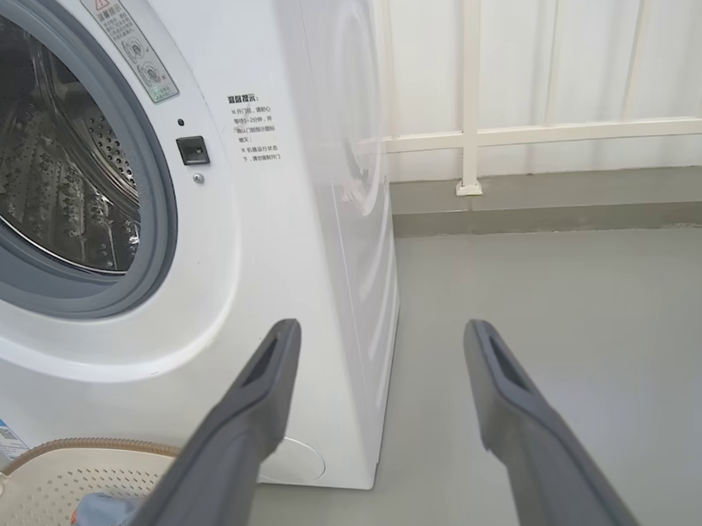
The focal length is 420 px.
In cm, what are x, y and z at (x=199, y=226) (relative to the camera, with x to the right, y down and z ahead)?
(-13.1, -3.2, 36.8)

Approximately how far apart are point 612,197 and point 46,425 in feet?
3.887

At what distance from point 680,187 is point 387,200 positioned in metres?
0.827

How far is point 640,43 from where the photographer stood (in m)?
0.869

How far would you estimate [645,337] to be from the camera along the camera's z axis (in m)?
0.672

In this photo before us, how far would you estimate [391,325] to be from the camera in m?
0.708

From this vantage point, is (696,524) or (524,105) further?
(524,105)

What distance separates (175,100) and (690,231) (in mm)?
1101

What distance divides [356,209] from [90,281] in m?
0.314

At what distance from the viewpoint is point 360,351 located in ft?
1.495

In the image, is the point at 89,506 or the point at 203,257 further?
the point at 89,506

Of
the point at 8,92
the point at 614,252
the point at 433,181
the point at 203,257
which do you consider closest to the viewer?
the point at 203,257

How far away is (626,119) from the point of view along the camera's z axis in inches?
37.80

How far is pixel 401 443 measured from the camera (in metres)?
0.584

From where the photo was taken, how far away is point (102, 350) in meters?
0.481

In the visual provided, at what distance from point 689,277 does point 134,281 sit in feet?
3.132

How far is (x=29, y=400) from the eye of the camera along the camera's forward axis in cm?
53.0

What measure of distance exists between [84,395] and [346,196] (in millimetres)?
398

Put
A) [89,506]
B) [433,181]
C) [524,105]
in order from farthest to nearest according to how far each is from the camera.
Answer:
[433,181], [524,105], [89,506]

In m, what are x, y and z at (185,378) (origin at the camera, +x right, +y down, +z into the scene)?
(-0.175, 0.123, 0.449)

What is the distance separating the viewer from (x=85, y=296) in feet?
1.452

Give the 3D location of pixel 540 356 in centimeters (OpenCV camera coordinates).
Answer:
(31.7, 15.7, 67.9)

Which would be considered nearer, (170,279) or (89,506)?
(170,279)
